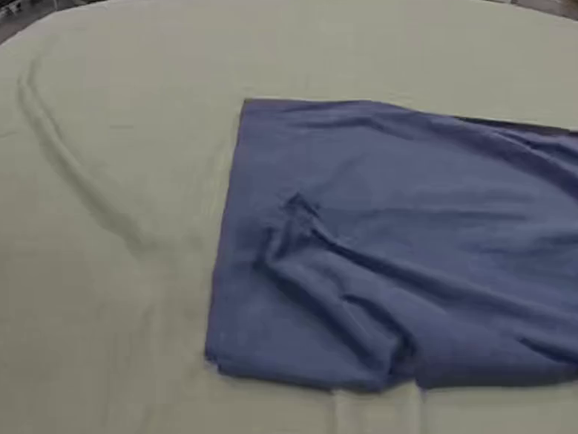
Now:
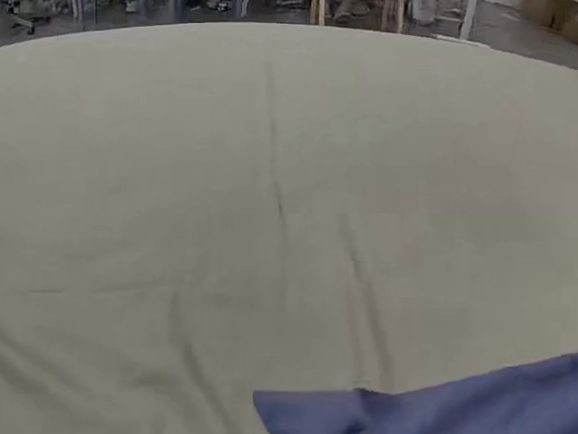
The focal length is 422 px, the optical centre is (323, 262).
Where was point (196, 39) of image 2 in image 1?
out of view
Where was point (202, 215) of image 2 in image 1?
[262, 87]
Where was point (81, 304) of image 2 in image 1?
[168, 132]
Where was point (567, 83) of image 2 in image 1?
out of view
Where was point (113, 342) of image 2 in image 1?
[193, 148]
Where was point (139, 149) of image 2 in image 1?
[212, 56]
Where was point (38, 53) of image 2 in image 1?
[113, 10]
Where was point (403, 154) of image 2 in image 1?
[422, 61]
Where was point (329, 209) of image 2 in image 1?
[359, 85]
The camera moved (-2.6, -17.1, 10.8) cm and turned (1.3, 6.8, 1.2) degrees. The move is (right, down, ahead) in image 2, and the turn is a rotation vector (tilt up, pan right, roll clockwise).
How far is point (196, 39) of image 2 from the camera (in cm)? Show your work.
Match in image 1: out of view, so can't triangulate
Depth by eye ~ 82.9 cm
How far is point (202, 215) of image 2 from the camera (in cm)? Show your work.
Match in image 1: (262, 87)
Lens distortion: too large to triangulate
Depth by eye ~ 41.1 cm
